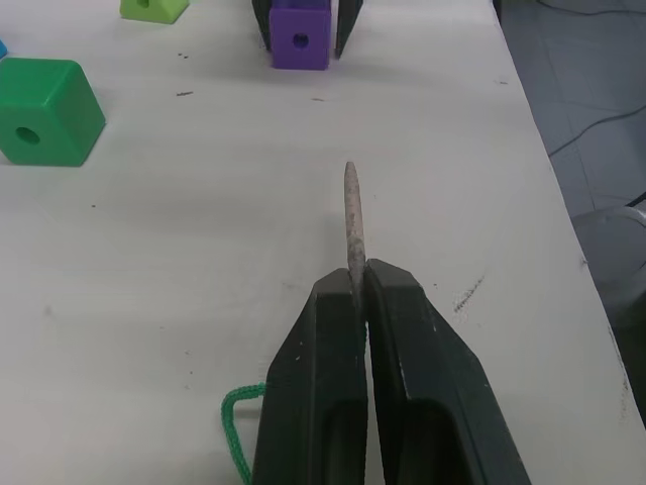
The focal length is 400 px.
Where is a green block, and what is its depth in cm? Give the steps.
Position in the image: (52, 120)
Edges: (52, 60), (52, 165)
Size in the image = 165 - 60 = 105 px
Real size ≈ 3.9 cm
Depth = focal length · real size / size in the image = 400 · 3.9 / 105 = 14.9 cm
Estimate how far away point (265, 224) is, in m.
0.142
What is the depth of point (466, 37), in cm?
23.0
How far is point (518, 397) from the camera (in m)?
0.108
